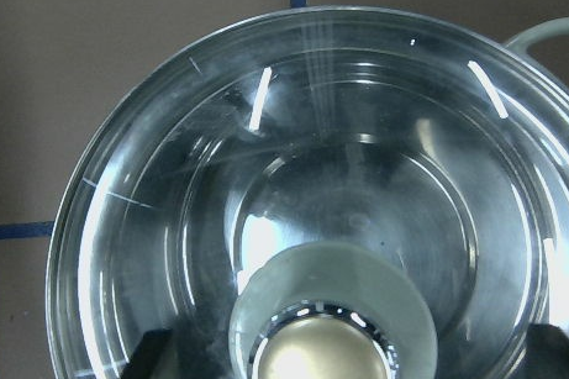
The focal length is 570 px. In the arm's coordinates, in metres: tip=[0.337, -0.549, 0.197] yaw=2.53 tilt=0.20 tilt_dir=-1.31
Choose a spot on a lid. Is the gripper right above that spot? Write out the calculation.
Lid: pixel (442, 184)
Spot straight below the gripper: (348, 338)
Error right in the picture ≈ 0.038 m
Error up in the picture ≈ 0.034 m
Picture right, in the arm's axes = (cos(yaw), sin(yaw)) = (cos(2.53), sin(2.53)) = (-0.819, 0.574)
Picture up, in the arm's axes = (-sin(yaw), cos(yaw)) = (-0.574, -0.819)
Move = error right · picture right + error up · picture up = 0.038 · (-0.819, 0.574) + 0.034 · (-0.574, -0.819) = (-0.051, -0.006) m
Goal = tip + move = (0.337, -0.549) + (-0.051, -0.006) = (0.286, -0.555) m
Distance to move = √((-0.051)² + (-0.006)²) = 0.051 m
Lined up (within 0.02 m)? 0.051 ≥ 0.02, so no
